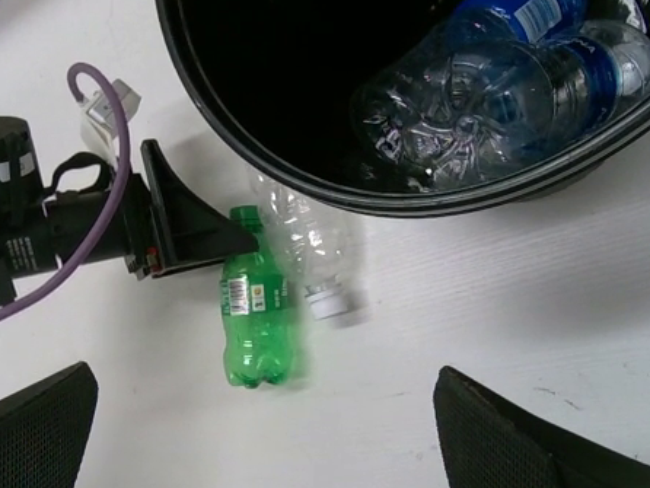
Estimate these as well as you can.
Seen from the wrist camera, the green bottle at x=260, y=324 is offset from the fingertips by 0.8 in left.
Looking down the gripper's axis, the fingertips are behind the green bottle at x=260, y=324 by 9.0 in.
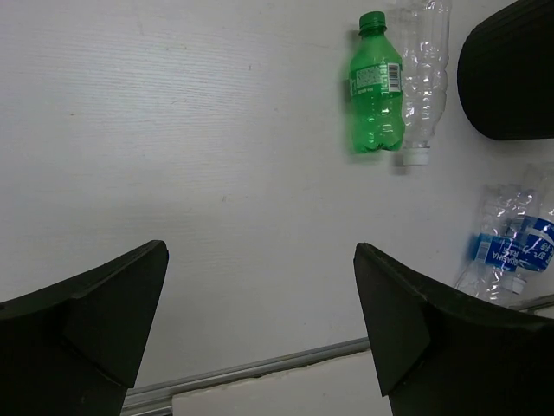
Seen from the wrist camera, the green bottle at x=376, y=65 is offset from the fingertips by 4.8 in right.
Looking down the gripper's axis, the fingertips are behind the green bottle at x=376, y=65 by 11.3 in.
